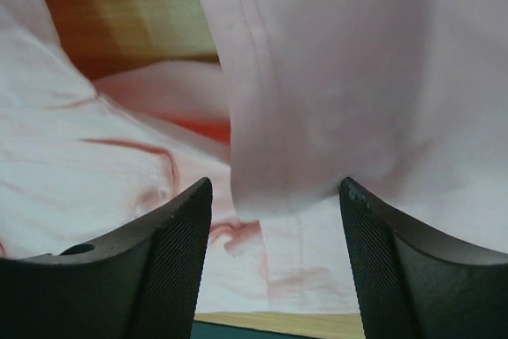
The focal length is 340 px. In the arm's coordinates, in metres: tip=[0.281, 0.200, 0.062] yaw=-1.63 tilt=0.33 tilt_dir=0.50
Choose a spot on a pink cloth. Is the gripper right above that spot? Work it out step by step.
Pink cloth: pixel (391, 58)
Spot straight below the gripper: (282, 167)
Gap right in the picture ≈ 0.042 m
Gap up in the picture ≈ 0.050 m
Picture right, in the arm's axes = (cos(yaw), sin(yaw)) = (cos(-1.63), sin(-1.63)) = (-0.059, -0.998)
Picture up, in the arm's axes = (-sin(yaw), cos(yaw)) = (0.998, -0.059)
Move = gap right · picture right + gap up · picture up = 0.042 · (-0.059, -0.998) + 0.050 · (0.998, -0.059) = (0.047, -0.045) m
Goal = tip + move = (0.281, 0.200) + (0.047, -0.045) = (0.328, 0.155) m
Length of the move = √(0.047² + (-0.045)²) = 0.065 m
Lined up (within 0.02 m)? 0.065 ≥ 0.02, so no
